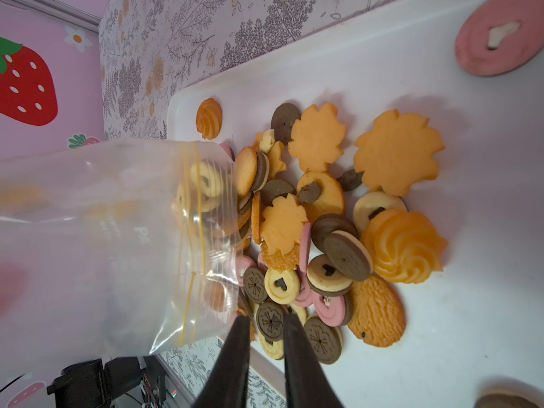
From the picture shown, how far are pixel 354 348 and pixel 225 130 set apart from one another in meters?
0.219

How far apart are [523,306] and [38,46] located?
0.942 metres

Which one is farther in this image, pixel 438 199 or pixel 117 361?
pixel 117 361

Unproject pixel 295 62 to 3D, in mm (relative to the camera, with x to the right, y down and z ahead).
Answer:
(18, -106, 183)

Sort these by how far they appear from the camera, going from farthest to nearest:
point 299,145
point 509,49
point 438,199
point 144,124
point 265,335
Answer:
point 144,124 → point 265,335 → point 299,145 → point 438,199 → point 509,49

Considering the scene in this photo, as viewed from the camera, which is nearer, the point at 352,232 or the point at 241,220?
the point at 352,232

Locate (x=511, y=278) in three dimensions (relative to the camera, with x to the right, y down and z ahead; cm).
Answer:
(11.3, 3.3, 11.3)

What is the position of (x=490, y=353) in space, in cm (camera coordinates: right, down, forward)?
(10.9, 7.0, 12.0)

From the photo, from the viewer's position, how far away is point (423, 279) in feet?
0.410

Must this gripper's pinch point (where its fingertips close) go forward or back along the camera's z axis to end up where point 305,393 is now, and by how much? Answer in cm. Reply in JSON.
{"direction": "back", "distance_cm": 3.6}

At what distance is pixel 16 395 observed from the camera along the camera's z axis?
1.790 feet

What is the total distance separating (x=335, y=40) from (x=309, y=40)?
1.9 cm

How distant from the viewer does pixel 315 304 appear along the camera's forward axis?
17.2 cm

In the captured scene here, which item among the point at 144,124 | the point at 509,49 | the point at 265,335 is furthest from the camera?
the point at 144,124

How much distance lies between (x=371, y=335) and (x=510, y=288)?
74 mm

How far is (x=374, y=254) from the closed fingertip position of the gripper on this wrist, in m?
0.073

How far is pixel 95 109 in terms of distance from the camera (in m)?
0.647

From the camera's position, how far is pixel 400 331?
0.458 feet

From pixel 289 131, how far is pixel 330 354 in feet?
0.523

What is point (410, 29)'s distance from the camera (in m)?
0.132

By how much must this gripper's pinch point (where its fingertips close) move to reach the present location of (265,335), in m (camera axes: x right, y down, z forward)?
(-0.003, 0.056, 0.103)

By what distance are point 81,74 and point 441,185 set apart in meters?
0.869

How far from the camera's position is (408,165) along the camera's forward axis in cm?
12.5

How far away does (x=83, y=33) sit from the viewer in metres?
0.621

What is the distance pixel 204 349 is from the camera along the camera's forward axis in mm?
317

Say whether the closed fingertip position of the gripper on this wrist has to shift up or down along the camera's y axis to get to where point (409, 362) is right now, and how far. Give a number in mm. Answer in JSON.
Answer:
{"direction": "down", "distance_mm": 41}
